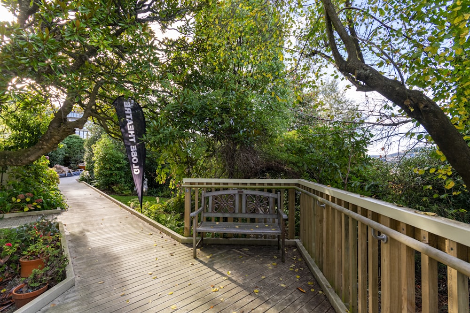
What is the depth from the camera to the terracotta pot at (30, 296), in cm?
224.4
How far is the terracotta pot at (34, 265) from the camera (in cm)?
277.0
